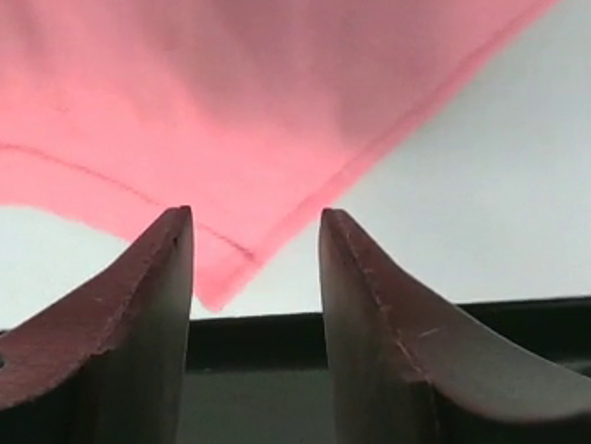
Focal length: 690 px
Between point <93, 358> and point <521, 281>, the nearer to the camera turns out to be point <93, 358>.
Between point <372, 165> and point <458, 9>, the greater distance from the camera belongs to point <372, 165>.
Looking at point <439, 148> and point <425, 364>, what sits nearer the lens is point <425, 364>.
